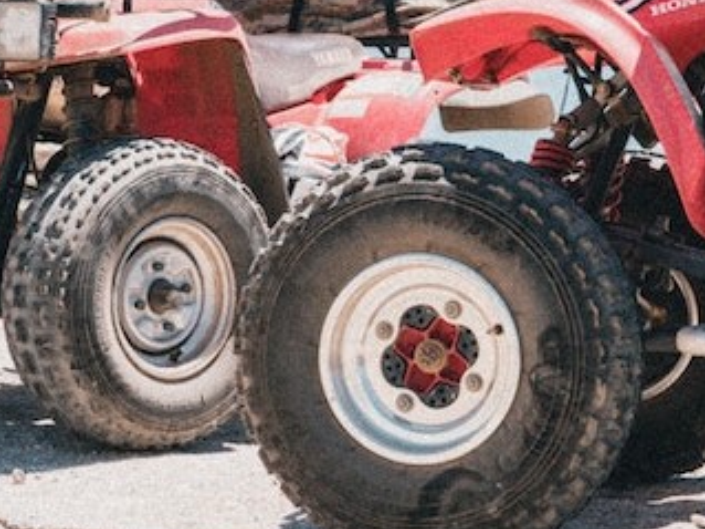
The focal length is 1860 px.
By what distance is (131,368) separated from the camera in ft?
17.8

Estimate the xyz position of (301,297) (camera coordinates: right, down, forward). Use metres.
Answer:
(-0.10, 0.07, 3.89)

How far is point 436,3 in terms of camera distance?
25.1ft

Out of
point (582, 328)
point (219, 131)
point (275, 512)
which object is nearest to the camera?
point (582, 328)

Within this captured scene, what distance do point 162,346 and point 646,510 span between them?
167 centimetres

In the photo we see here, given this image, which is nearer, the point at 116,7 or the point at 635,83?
the point at 635,83

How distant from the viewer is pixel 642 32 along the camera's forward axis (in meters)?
3.85

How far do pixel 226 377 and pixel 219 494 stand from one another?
2.83 ft

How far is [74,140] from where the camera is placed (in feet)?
20.1

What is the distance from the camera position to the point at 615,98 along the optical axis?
3968 millimetres

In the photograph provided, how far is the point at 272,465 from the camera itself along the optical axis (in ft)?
13.0

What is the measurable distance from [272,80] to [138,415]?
1644 mm

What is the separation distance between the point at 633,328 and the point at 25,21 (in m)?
2.54

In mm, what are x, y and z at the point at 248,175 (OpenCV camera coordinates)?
(-343, -298, 6308)

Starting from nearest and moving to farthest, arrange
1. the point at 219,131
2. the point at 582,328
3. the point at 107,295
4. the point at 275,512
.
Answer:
the point at 582,328
the point at 275,512
the point at 107,295
the point at 219,131

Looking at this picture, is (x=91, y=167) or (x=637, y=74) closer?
(x=637, y=74)

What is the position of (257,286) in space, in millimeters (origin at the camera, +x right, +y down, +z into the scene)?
(-196, 45, 3952)

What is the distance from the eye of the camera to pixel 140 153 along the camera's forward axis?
553cm

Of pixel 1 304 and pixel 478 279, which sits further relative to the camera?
pixel 1 304

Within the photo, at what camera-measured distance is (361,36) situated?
755 cm

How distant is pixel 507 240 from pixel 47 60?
7.67ft

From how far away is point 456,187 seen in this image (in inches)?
148

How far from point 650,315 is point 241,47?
2.34 m
